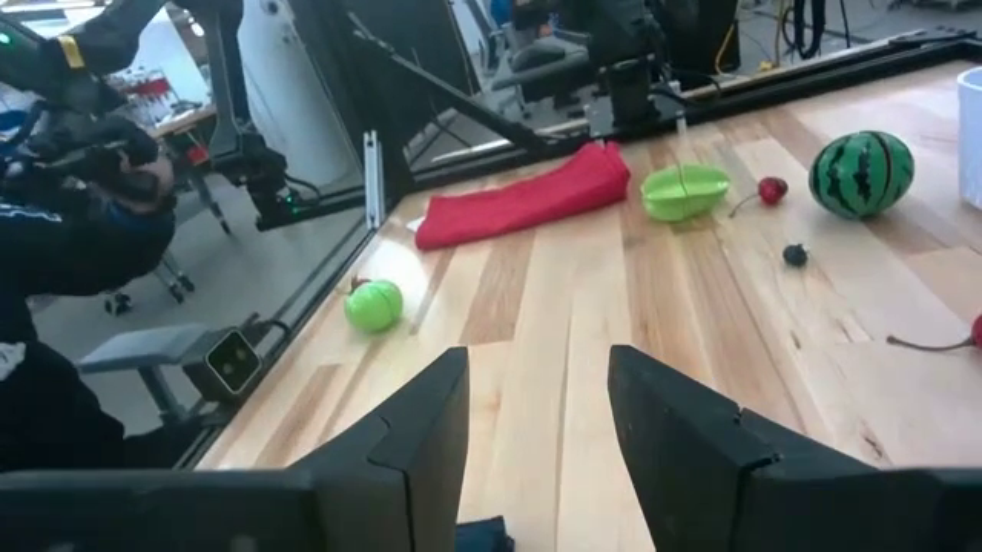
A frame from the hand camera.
**Tell me if the small stem at (892, 339) is further right than the fingers. (yes/no)**
yes

**Please state the horizontal and vertical adjustment that aligns the gripper's axis with the watermelon ball at (861, 177). Round it. Spell it out.**
ten inches right, then zero inches up

**How far left or right of the fingertips is the small dark blue berry at (795, 255)? Round it. Spell it out.**
eight inches right

